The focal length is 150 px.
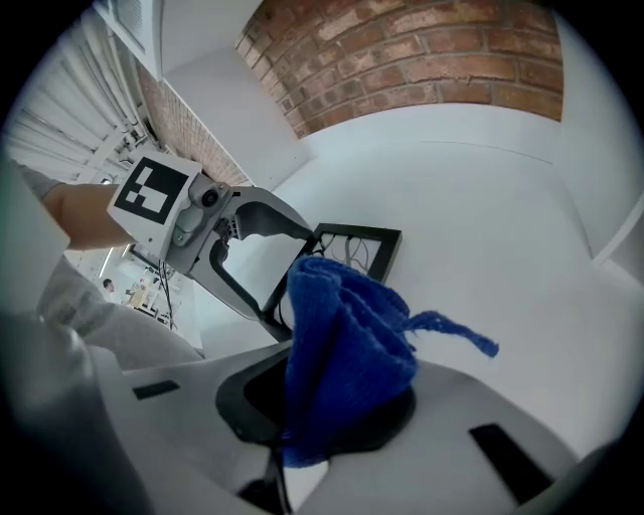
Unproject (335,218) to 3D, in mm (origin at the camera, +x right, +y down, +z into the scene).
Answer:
(19, -68, 222)

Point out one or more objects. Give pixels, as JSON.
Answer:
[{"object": "brick wall", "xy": [424, 50]}, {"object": "cloth", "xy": [342, 342]}]

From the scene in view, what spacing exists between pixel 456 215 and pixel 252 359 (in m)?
0.219

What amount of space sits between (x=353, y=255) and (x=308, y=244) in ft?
0.224

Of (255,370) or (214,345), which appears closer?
(255,370)

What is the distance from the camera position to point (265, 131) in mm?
376

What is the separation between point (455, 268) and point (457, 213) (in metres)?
0.073

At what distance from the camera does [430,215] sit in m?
0.148

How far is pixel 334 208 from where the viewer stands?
239mm

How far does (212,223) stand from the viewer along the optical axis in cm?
13.4

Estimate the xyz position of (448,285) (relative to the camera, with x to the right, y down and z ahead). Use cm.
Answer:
(10.2, 1.7, 10.3)

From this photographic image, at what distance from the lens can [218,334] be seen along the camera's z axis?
0.207 m

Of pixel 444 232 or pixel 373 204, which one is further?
pixel 373 204

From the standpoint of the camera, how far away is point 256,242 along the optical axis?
0.305 metres

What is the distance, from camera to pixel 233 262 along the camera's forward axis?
31.1 centimetres

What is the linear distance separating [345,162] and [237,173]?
1253 mm

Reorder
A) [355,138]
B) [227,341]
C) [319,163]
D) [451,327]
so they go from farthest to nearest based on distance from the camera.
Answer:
1. [319,163]
2. [355,138]
3. [227,341]
4. [451,327]

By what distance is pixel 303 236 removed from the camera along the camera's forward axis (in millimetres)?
194
